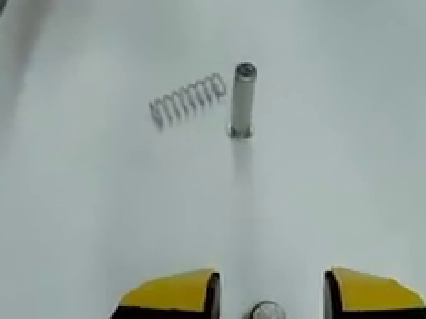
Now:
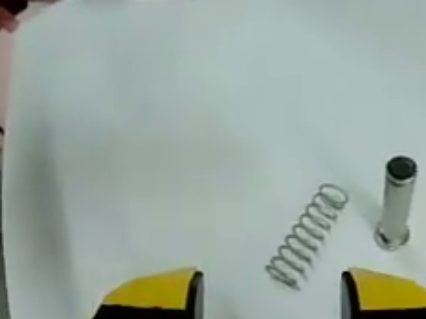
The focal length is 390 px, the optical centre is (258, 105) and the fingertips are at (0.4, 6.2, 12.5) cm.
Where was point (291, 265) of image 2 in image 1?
[166, 111]
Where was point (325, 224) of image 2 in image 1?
[202, 99]
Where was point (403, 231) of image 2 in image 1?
[246, 127]
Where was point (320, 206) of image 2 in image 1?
[206, 87]
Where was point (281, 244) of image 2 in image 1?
[167, 95]
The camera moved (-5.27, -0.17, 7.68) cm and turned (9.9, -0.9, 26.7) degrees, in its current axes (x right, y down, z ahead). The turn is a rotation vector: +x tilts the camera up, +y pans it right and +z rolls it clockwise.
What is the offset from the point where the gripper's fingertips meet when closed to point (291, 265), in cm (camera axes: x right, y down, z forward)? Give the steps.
In image 1: (166, 111)
Lens distortion: large, but it mostly cancels out here
Corrected for the turn = (166, 111) rotated by (-9.9, 0.9, -26.7) degrees = (198, 217)
Shift in x = 198 - 291 = -93 px
Pixels from centre = 198 - 258 = -60 px
Depth = (focal length * move right - pixels from centre * move ahead) / shift = (390 * (-5.27) - (-60) * 7.68) / (-93) = (-2055.3 - (-460.8)) / (-93) = -1594.5 / (-93) = 17.1 cm
Right of the camera: about 1.6 cm
Down from the camera: about 7.5 cm
From the fingertips = (right, down, depth) - fingertips = (1.6, 7.5, 17.1) - (0.4, 6.2, 12.5) = (1.2, 1.3, 4.6) cm
Between the fingers? no
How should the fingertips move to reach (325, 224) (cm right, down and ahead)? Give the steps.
In image 1: (202, 99)
Lens distortion: small
Corrected for the turn = (202, 99) rotated by (-9.9, 0.9, -26.7) degrees = (226, 189)
Shift in x = 226 - 325 = -99 px
Pixels from centre = 226 - 258 = -32 px
Depth = (focal length * move right - pixels from centre * move ahead) / shift = (390 * (-5.27) - (-32) * 7.68) / (-99) = (-2055.3 - (-245.76)) / (-99) = -1809.54 / (-99) = 18.3 cm
Right of the camera: about 3.3 cm
Down from the camera: about 5.8 cm
From the fingertips = (right, down, depth) - fingertips = (3.3, 5.8, 18.3) - (0.4, 6.2, 12.5) = (2.9, -0.4, 5.8) cm
Between the fingers? no
